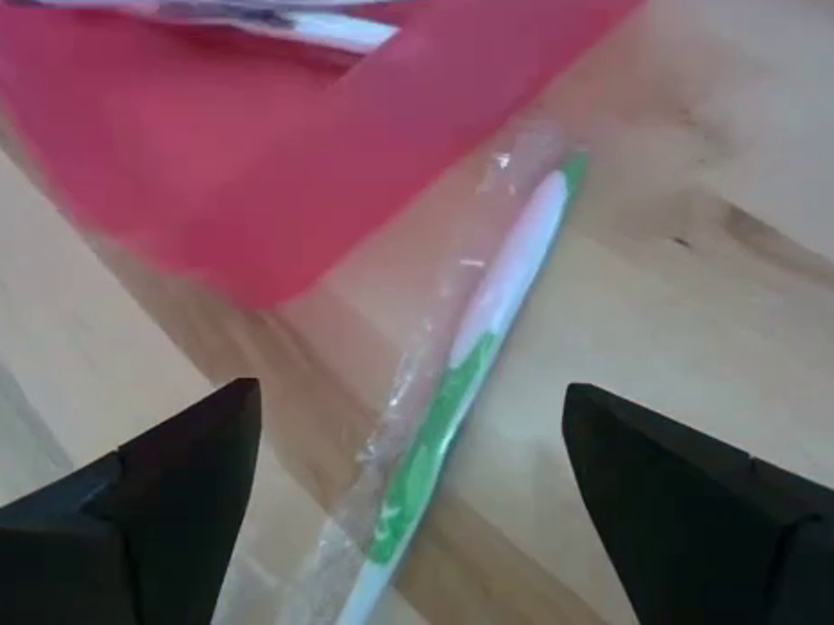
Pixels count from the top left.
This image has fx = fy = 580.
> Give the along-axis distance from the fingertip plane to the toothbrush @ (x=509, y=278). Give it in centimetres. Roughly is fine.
5 cm ahead.
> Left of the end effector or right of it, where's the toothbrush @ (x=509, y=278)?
right
